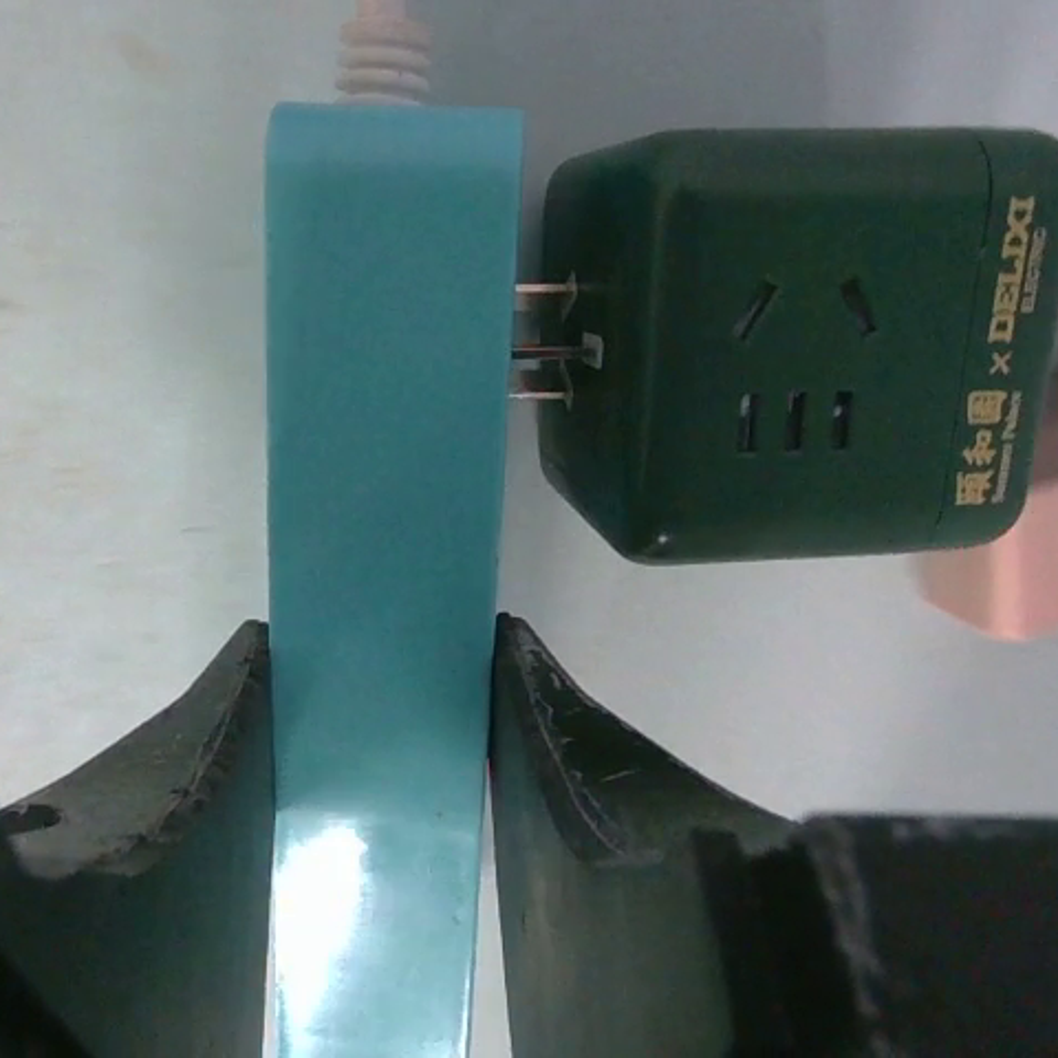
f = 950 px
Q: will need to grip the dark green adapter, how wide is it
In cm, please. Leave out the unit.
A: 6.4
